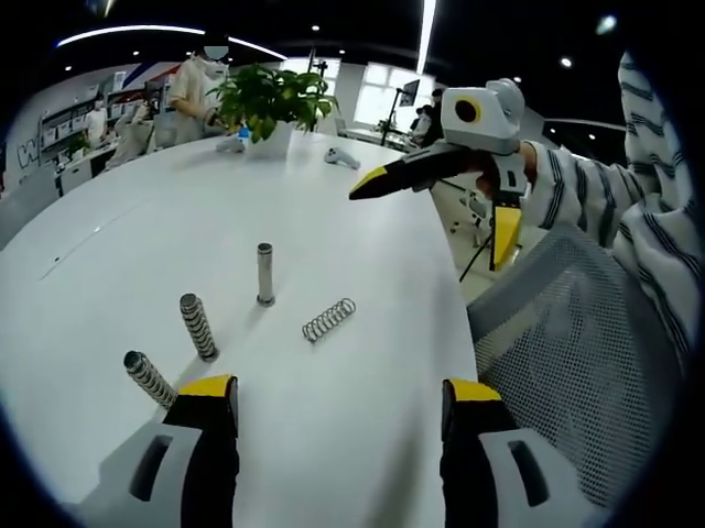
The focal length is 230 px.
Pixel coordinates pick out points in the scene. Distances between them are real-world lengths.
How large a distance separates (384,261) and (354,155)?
32.25 inches

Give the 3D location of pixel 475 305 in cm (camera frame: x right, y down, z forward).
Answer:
(15.7, 3.8, 25.1)

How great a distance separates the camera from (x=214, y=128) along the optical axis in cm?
102.6

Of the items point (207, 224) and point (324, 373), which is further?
point (207, 224)

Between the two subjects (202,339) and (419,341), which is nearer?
(202,339)

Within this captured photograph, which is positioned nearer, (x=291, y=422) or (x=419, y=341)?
(x=291, y=422)

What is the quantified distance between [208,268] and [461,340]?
275mm

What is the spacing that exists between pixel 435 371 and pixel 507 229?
0.128 m

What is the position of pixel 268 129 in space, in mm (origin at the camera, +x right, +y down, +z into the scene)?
(-226, -420, 555)

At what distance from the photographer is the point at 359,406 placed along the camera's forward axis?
0.473 feet

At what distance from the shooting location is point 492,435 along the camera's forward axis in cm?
5.4

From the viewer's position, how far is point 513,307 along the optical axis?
0.211 metres

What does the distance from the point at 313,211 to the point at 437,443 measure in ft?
1.167

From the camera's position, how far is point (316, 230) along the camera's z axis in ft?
1.066

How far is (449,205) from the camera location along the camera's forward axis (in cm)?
357.5

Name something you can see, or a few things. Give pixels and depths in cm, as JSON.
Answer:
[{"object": "potted plant", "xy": [270, 99], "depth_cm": 49.1}, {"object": "loose spring", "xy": [329, 319], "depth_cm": 20.0}, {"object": "bare pin", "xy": [264, 273], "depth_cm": 17.9}]

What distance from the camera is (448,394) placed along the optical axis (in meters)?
0.090

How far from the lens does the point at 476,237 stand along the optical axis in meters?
2.496
